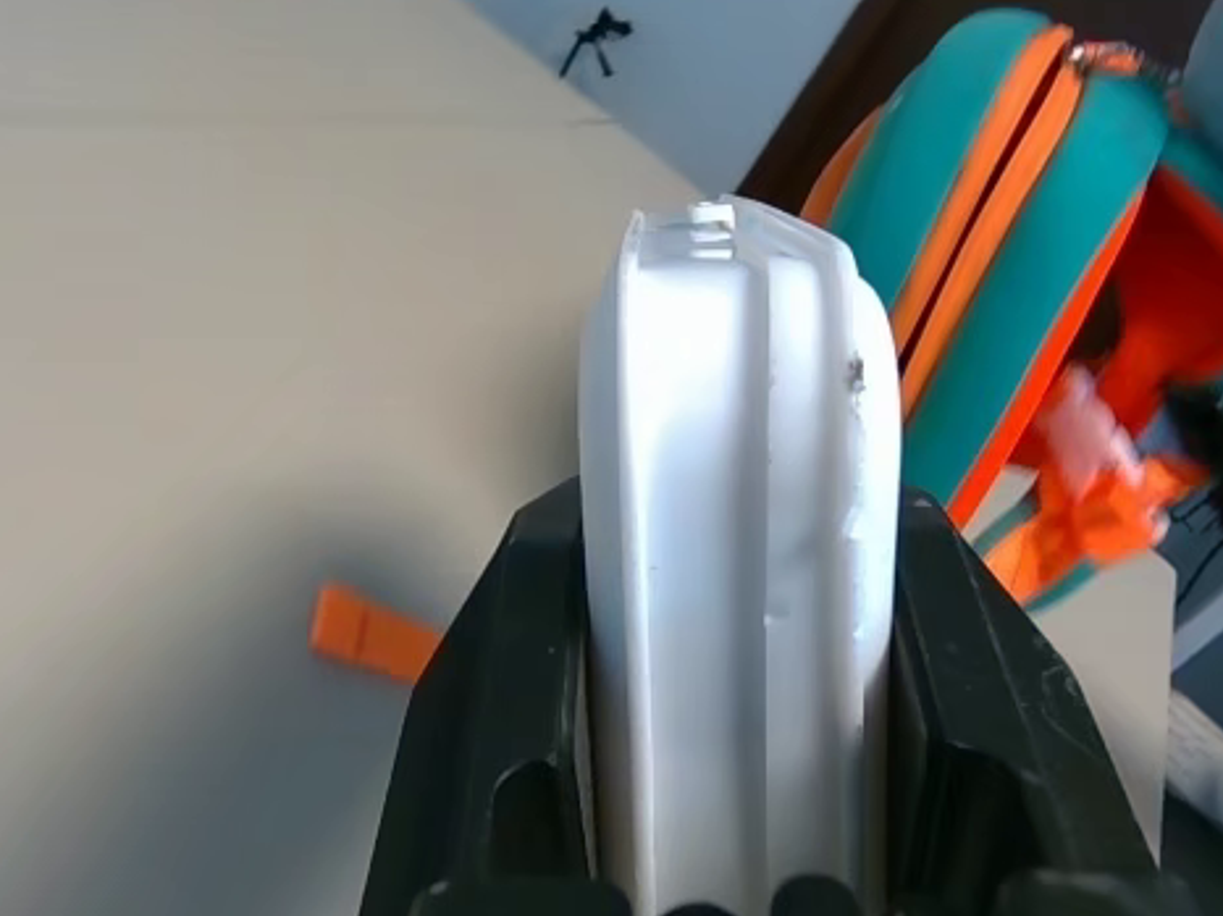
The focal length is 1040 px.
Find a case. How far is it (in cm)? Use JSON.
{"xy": [744, 541], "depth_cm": 8.8}
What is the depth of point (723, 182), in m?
2.541
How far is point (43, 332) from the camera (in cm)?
33.6
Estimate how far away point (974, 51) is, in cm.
31.6
